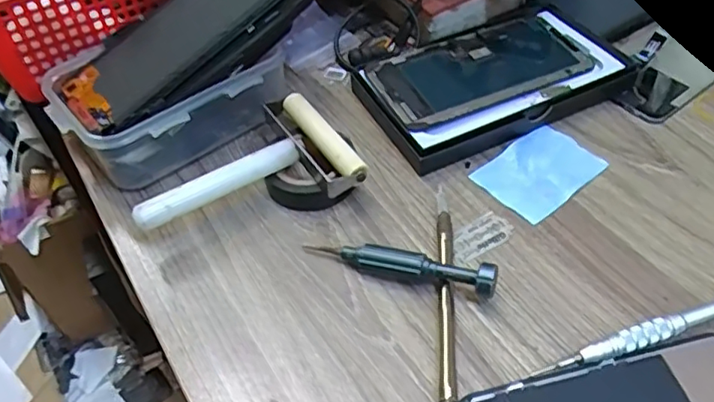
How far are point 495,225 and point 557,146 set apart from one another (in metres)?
0.08

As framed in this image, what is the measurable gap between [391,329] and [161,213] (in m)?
0.14

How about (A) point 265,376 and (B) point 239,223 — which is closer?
(A) point 265,376

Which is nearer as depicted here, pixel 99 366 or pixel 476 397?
pixel 476 397

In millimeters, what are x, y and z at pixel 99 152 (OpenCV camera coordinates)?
(-147, -28, 345)

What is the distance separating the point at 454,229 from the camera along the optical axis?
1.128ft

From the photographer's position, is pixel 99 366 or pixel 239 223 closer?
pixel 239 223

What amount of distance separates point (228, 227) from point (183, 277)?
0.124 ft

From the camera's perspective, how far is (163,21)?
38.2cm

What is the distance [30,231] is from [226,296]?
2.230ft

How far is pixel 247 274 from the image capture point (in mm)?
331

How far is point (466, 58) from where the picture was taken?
419mm

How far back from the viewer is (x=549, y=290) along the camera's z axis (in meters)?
0.32

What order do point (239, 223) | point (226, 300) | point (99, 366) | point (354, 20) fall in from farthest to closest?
1. point (99, 366)
2. point (354, 20)
3. point (239, 223)
4. point (226, 300)

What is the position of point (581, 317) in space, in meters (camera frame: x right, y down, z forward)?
(0.116, 0.060, 0.305)

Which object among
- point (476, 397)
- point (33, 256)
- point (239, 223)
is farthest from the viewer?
point (33, 256)

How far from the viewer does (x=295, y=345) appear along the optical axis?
0.30 metres

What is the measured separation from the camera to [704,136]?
1.266ft

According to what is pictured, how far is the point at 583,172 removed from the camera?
0.36 m

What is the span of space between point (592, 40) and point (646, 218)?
163 millimetres

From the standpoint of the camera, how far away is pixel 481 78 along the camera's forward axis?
1.328 feet

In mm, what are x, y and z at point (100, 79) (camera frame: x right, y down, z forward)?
(-153, -73, 361)

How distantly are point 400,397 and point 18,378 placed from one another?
3.432ft
